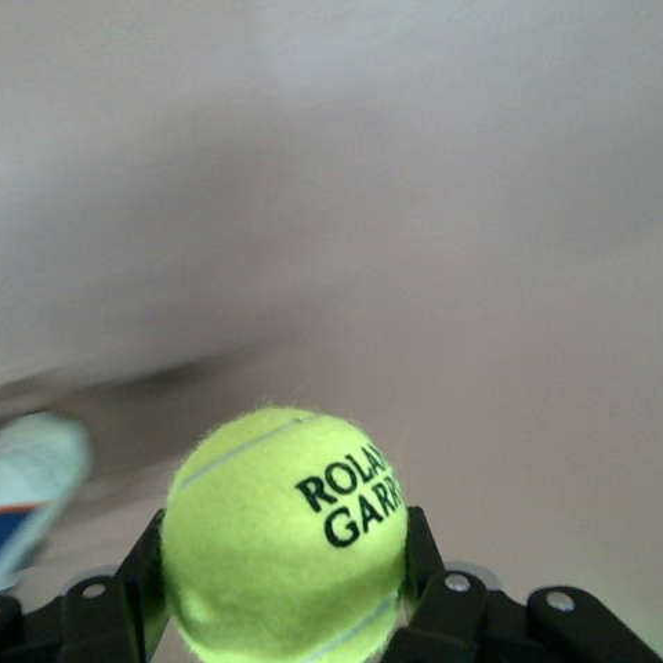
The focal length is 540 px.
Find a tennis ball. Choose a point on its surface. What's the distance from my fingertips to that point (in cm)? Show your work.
Where the fingertips would meet: at (290, 528), depth ≈ 16.4 cm
Tennis ball: at (283, 532), depth ≈ 11.7 cm
Ahead = object depth − fingertip depth = 11.7 − 16.4 = -4.7 cm
Right of the fingertips ≈ 0.2 cm
Down from the fingertips ≈ -1.6 cm
Total distance = √(ahead² + right² + down²) = √((-4.7)² + 0.2² + (-1.6)²) = 5.0 cm
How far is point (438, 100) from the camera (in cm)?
33.8
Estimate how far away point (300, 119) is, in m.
0.342
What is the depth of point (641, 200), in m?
0.367
